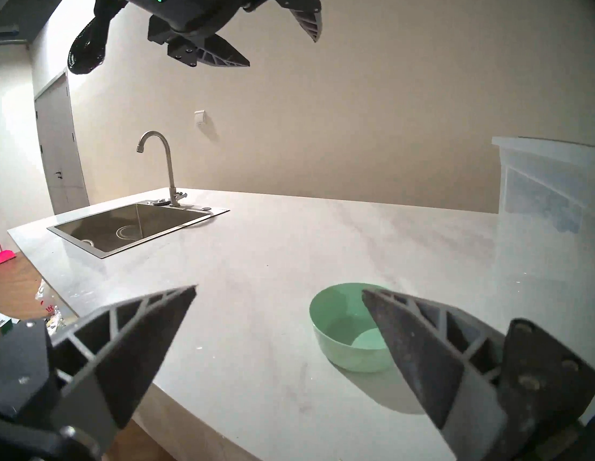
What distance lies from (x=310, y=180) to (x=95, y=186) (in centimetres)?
234.2

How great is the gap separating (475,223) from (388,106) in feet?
2.027

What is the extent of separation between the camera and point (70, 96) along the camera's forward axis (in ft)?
6.952

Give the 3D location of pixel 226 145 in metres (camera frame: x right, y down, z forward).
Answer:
(-0.405, -0.491, 1.456)

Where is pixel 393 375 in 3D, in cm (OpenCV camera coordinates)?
(10.0, 14.9, 26.1)

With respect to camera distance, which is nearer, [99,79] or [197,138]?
[197,138]

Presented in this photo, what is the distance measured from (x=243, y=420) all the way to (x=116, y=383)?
7.97 inches

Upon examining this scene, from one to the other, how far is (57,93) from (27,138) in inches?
46.39

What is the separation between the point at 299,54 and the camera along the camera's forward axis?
1.118 m

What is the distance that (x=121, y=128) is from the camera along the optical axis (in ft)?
6.110

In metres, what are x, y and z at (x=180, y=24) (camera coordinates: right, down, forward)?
(-0.080, -0.142, 0.153)

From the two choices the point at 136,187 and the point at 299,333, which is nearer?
the point at 299,333

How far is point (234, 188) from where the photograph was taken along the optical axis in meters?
1.530

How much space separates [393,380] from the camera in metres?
0.255

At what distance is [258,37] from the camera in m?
1.166

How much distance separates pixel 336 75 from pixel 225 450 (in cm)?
126.1

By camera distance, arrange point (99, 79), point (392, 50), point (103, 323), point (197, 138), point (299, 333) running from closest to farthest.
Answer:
point (103, 323), point (299, 333), point (392, 50), point (197, 138), point (99, 79)

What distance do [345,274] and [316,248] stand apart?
0.124 metres

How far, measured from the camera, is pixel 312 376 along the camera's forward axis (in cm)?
26.5

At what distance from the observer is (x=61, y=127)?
2.370 metres

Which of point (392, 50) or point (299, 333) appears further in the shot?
point (392, 50)

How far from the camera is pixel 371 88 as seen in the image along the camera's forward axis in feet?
3.421

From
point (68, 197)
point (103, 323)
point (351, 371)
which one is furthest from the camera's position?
point (68, 197)
